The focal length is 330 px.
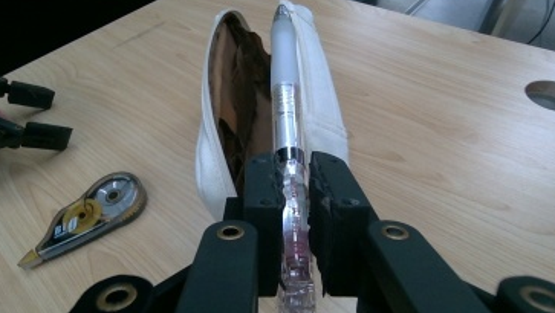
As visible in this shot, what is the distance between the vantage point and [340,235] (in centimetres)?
7.5

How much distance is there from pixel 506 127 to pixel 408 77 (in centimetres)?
10.7

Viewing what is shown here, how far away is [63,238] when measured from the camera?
0.242 metres

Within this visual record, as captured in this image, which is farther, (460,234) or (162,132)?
(162,132)

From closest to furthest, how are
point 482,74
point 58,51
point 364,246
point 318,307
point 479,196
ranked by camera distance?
point 364,246, point 318,307, point 479,196, point 482,74, point 58,51

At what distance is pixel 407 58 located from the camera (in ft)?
1.286

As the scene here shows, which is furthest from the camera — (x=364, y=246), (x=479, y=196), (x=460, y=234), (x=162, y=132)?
(x=162, y=132)

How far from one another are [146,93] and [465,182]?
33.2cm

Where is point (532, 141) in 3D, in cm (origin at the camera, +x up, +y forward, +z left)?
(1.3, 30.0, -22.5)

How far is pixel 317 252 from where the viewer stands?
0.280ft

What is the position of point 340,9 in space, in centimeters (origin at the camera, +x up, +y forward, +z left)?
(21.0, 48.1, -9.0)

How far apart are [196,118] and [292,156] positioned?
0.846 ft

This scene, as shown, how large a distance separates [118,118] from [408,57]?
0.335m

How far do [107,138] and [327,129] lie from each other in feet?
0.823

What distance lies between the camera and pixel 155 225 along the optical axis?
0.857 ft

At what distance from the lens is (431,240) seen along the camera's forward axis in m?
0.243

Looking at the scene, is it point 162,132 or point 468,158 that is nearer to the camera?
point 468,158

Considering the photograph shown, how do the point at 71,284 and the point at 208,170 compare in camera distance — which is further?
the point at 71,284

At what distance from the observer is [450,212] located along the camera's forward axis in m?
0.257

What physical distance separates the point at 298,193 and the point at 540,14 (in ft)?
6.646

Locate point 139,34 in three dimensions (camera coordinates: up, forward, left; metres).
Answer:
(0.175, 0.468, 0.197)

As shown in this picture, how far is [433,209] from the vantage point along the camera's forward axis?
25.9cm

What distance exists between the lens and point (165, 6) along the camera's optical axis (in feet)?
1.714
